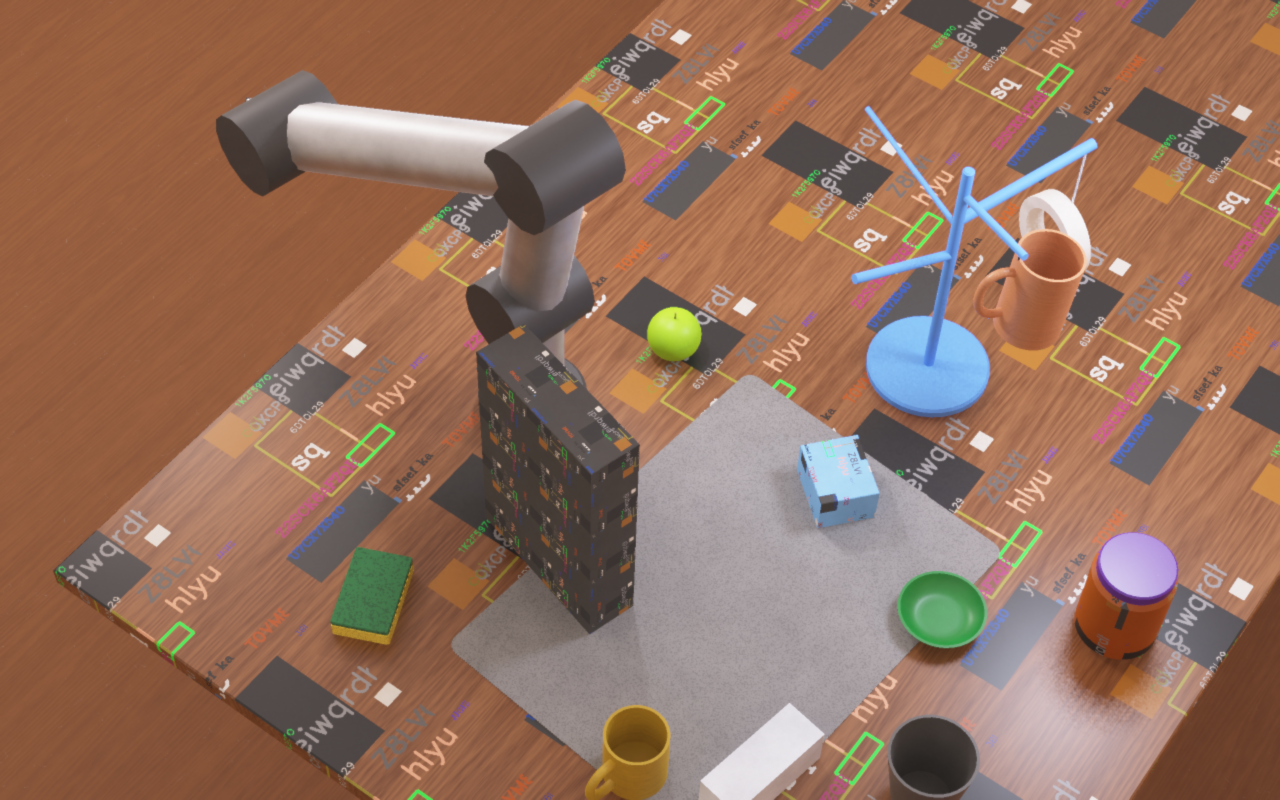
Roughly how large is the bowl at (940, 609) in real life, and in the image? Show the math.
Physical size ≈ 9.4 cm
Endpoints: (898, 609), (986, 609)
Size in the image = 986 - 898 = 88 px
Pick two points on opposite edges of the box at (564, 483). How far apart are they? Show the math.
Physical size ≈ 24.5 cm
Endpoints: (478, 386), (634, 562)
Size in the image = √((634 - 478)² + (562 - 386)²) = 235 px
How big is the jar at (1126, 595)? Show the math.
Physical size ≈ 14.1 cm
Endpoints: (1105, 656), (1148, 536)
Size in the image = √((1148 - 1105)² + (656 - 536)²) = 127 px
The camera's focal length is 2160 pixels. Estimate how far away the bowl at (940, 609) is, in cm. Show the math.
Depth = focal length · physical size / size in the image = 2160 · 9.4 / 88 = 230.7 cm
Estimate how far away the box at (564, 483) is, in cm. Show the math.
Depth = focal length · physical size / size in the image = 2160 · 24.5 / 235 = 225.2 cm
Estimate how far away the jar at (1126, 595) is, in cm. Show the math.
Depth = focal length · physical size / size in the image = 2160 · 14.1 / 127 = 239.8 cm
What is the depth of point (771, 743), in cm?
217.6
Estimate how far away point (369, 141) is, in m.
2.171
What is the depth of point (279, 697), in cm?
225.4
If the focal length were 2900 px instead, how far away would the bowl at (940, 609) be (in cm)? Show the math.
Depth = focal length · physical size / size in the image = 2900 · 9.4 / 88 = 309.8 cm
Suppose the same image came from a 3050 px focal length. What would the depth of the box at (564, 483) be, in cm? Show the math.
Depth = focal length · physical size / size in the image = 3050 · 24.5 / 235 = 318.0 cm
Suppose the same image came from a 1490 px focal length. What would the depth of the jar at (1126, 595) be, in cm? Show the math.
Depth = focal length · physical size / size in the image = 1490 · 14.1 / 127 = 165.4 cm
